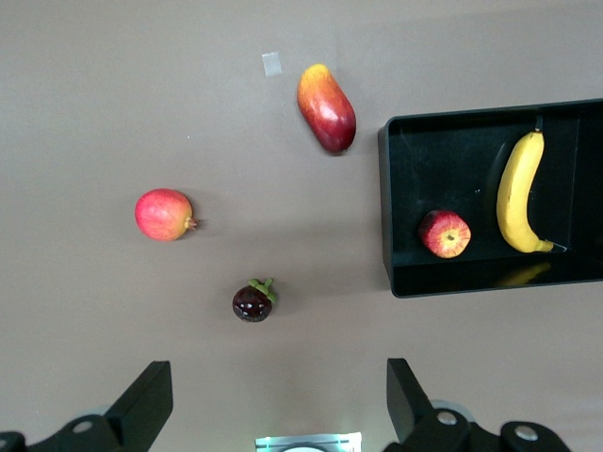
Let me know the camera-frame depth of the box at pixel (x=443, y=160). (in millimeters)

555 mm.

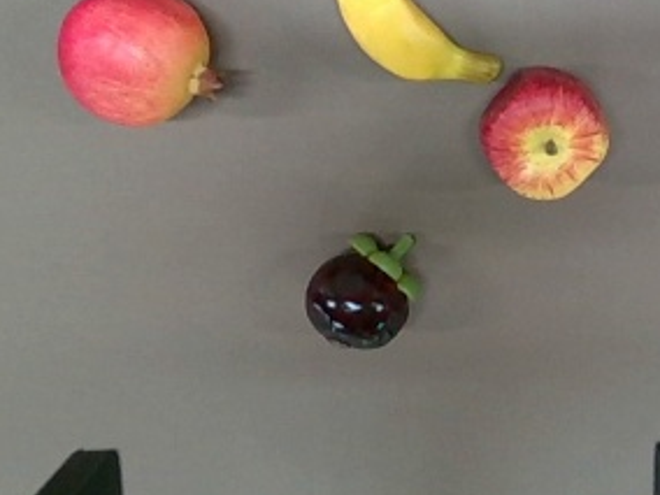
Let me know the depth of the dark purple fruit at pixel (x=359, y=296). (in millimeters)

519 mm.

